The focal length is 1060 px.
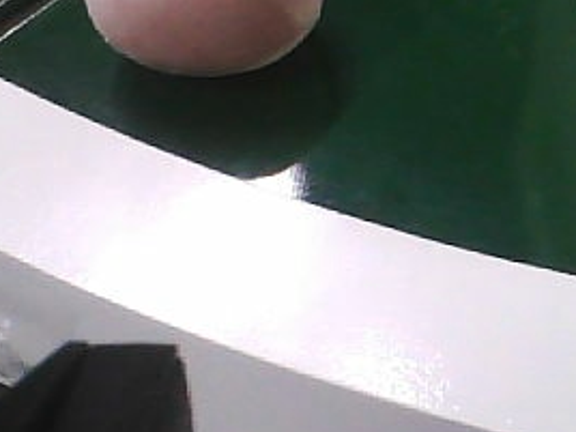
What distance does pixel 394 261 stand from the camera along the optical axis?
341mm

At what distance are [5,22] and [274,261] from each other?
22.4 centimetres

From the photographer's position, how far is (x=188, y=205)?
0.36 meters

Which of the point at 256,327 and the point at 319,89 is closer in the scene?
the point at 256,327

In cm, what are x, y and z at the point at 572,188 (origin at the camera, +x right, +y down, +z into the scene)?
(10.9, -1.0, 39.9)

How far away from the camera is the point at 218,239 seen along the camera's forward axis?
0.35 meters

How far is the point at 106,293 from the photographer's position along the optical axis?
34.5 centimetres

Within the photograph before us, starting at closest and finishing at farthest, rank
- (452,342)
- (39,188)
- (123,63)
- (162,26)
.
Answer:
(452,342) < (39,188) < (162,26) < (123,63)

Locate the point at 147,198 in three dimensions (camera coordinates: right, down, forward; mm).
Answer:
(-47, -6, 367)

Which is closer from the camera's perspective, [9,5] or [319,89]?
[319,89]

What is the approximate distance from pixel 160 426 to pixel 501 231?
306mm

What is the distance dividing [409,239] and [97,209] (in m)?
0.10

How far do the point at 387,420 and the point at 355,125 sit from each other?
5.75 inches

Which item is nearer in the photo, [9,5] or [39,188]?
[39,188]

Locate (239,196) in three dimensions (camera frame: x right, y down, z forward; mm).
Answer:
(-16, -7, 363)

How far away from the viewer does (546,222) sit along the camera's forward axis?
39.0 cm

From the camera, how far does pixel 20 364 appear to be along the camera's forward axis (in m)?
0.43

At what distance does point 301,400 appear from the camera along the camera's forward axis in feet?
1.09

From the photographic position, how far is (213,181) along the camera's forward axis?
0.37m

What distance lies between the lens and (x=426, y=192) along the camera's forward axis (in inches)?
15.91

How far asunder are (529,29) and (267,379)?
21.0 centimetres

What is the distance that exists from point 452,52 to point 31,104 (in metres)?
0.17

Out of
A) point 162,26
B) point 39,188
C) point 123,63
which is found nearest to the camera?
point 39,188
